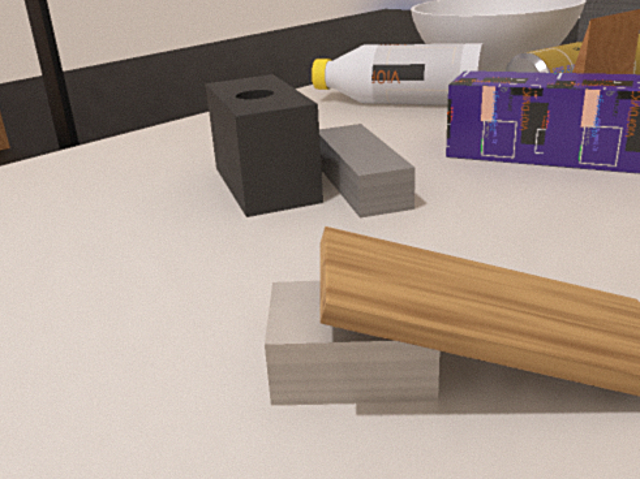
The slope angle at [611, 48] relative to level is 90°.
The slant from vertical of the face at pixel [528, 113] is 0°.
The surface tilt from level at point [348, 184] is 90°.
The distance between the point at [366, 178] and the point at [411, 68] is 24.3 cm.
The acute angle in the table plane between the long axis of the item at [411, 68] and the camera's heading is 70°.
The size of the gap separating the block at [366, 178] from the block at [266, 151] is 1.5 cm.
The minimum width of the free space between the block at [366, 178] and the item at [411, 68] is 13.6 cm.
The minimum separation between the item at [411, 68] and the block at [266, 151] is 14.6 cm.
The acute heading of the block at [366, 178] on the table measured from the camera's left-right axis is 75°.
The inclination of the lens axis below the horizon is 26°.
